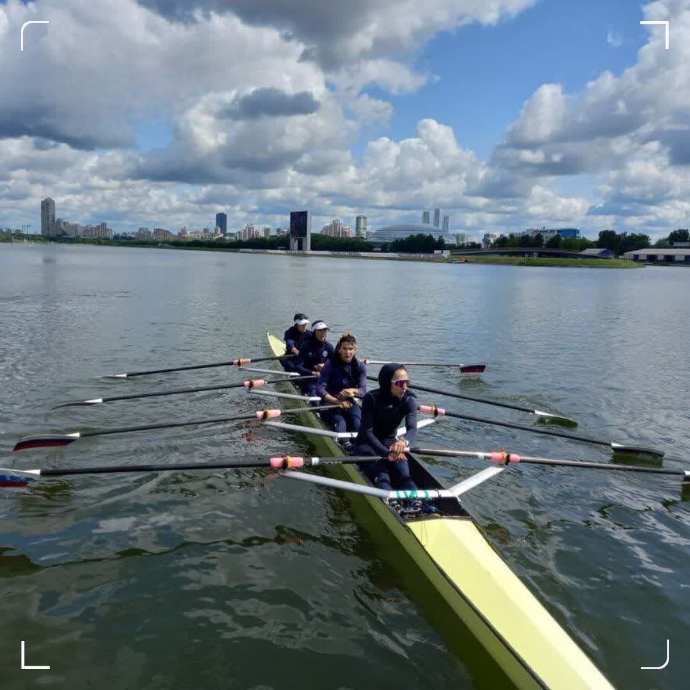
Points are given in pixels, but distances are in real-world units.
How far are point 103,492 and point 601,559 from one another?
299 inches

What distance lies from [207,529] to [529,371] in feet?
47.5

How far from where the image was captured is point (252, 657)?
17.2ft

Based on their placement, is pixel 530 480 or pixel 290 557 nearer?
pixel 290 557

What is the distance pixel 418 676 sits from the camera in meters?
5.03

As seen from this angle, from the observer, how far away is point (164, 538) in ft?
23.7

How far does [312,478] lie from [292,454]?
12.4 feet

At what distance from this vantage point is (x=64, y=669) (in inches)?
198

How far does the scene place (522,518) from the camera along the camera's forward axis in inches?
317

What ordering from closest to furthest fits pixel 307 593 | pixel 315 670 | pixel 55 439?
pixel 315 670 → pixel 307 593 → pixel 55 439

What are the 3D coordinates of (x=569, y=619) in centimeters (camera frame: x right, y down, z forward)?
(254, 310, 585)

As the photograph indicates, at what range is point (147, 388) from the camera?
1514cm

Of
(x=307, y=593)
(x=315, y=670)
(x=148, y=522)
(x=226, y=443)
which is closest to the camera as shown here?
(x=315, y=670)

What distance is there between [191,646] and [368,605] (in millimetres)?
1973

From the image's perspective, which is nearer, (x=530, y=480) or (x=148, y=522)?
(x=148, y=522)

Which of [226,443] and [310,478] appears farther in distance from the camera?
[226,443]

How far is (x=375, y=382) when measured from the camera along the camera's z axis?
16.5m

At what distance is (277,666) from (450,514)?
2.73 meters

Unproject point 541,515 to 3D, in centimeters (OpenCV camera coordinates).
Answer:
(312, 270, 820)

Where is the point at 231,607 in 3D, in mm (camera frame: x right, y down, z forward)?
(-1297, 3007, 5918)

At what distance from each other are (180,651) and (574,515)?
610 cm

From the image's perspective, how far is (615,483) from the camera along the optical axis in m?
9.42

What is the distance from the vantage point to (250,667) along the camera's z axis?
510 centimetres
